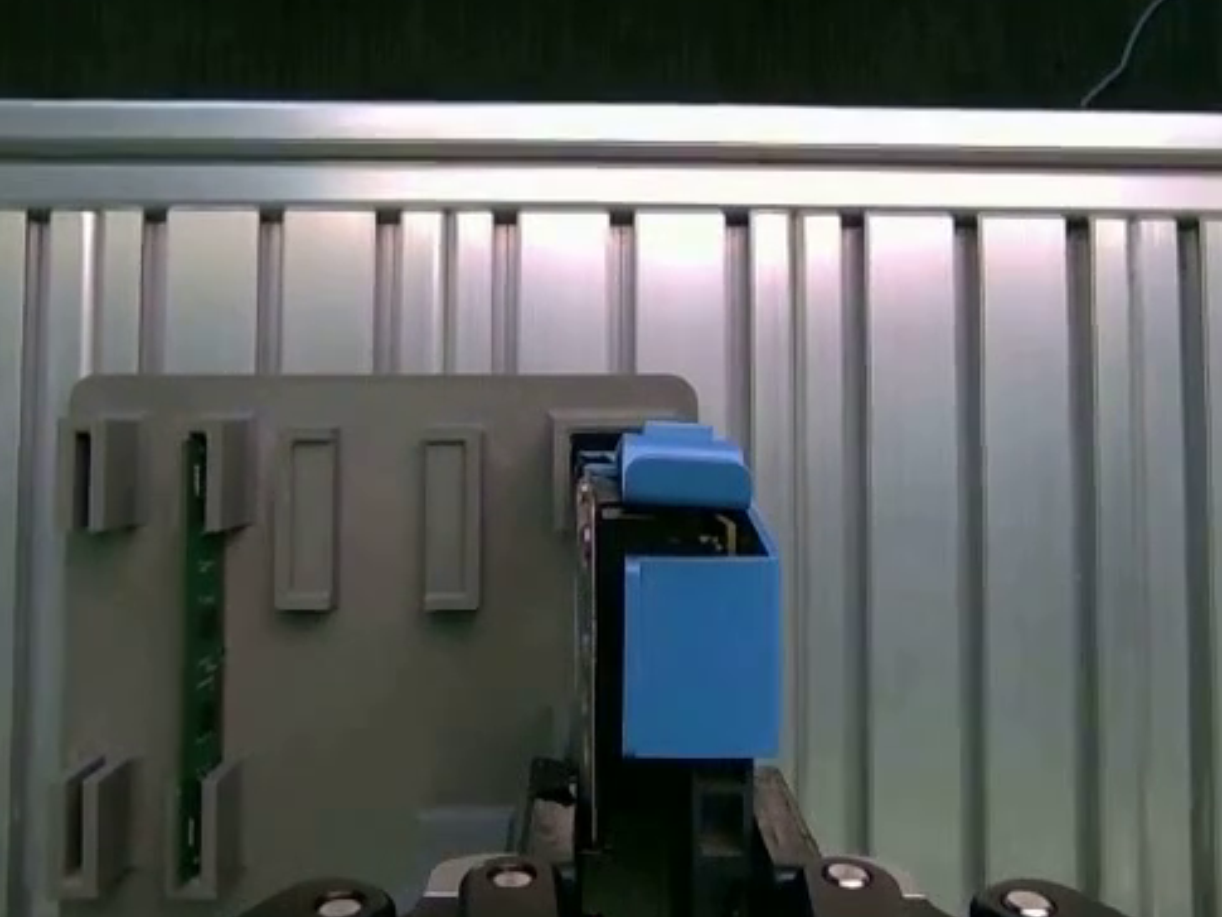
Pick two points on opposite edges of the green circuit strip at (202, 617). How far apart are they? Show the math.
Real span ≈ 13.3 cm
Edges: (199, 873), (205, 437)
Span in the image = √((205 - 199)² + (873 - 437)²) = 436 px
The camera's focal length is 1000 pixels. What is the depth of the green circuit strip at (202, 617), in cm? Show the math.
Distance from the camera = focal length · real span / span in the image = 1000 · 13.3 / 436 = 30.5 cm
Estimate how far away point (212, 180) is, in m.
0.336
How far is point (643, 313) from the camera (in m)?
0.339
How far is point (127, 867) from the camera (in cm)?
31.5
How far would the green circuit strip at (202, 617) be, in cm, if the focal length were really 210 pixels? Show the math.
Distance from the camera = focal length · real span / span in the image = 210 · 13.3 / 436 = 6.4 cm
